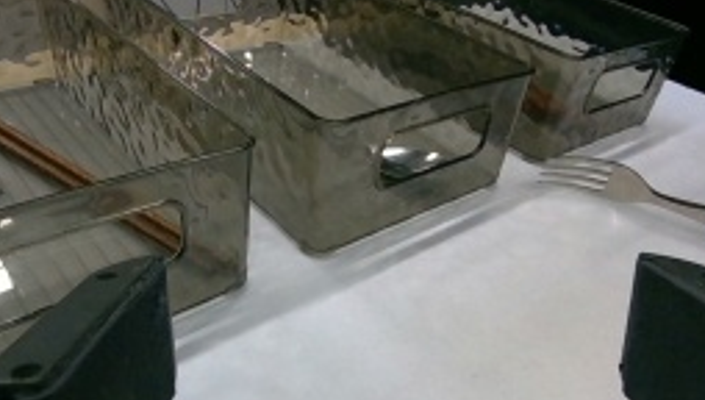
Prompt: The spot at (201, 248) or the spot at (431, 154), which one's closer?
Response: the spot at (201, 248)

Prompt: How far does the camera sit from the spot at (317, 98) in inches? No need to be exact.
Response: 18 in

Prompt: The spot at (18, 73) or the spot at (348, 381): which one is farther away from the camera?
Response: the spot at (18, 73)

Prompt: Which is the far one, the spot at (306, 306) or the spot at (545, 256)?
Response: the spot at (545, 256)

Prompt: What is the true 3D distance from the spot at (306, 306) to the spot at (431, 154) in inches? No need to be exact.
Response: 6 in

